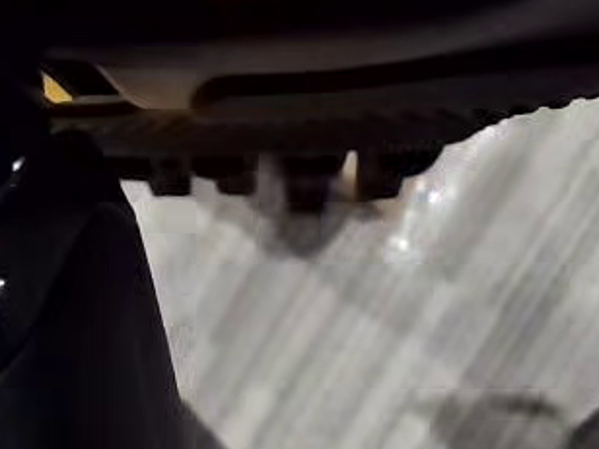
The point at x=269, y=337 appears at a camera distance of 0.753 meters.
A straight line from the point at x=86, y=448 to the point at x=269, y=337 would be 0.705 meters long.
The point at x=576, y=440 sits 0.608 meters from the camera.
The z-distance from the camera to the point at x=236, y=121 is 0.071 meters.
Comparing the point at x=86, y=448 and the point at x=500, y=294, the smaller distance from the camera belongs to the point at x=86, y=448.
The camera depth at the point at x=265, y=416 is 0.736 meters.
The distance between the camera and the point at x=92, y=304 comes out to 0.061 meters.
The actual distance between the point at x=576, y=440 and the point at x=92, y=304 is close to 0.648 meters.
